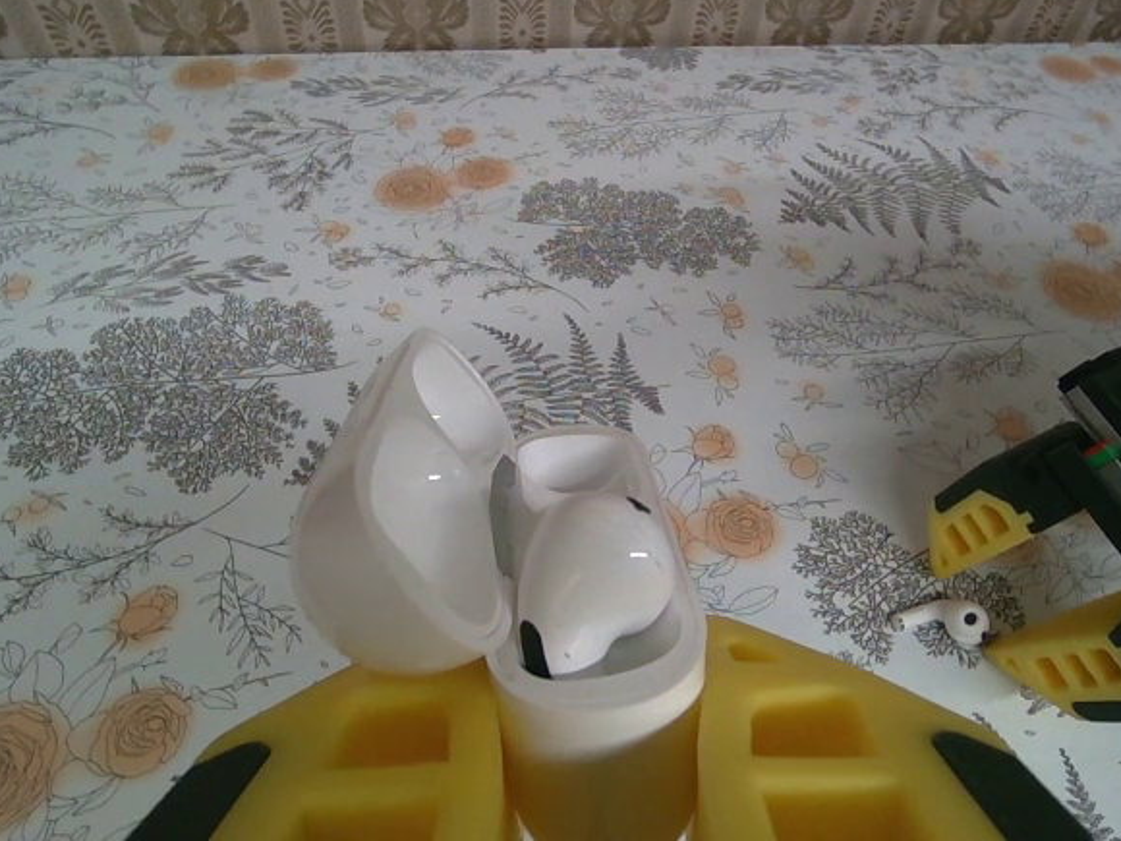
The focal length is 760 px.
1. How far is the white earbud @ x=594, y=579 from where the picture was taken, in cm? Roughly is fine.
7 cm from the camera.
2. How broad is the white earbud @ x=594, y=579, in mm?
Around 14 mm, I'd say.
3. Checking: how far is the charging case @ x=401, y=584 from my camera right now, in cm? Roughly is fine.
Approximately 6 cm.
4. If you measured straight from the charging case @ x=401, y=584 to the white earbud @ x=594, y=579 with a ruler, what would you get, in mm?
About 17 mm.
